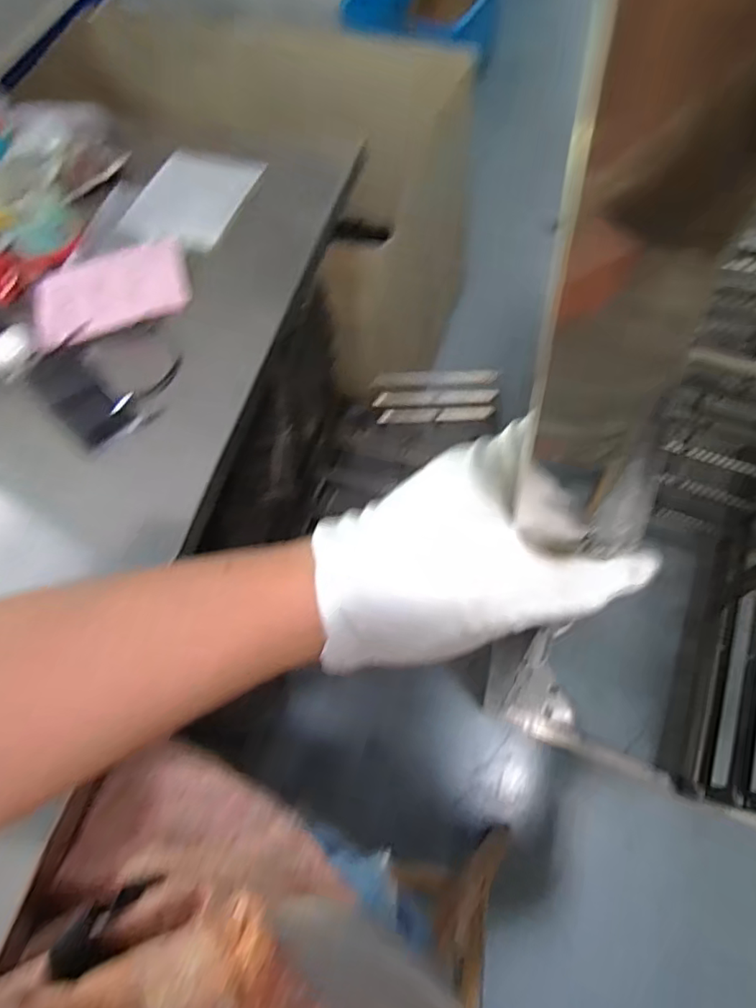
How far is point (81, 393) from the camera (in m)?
0.619
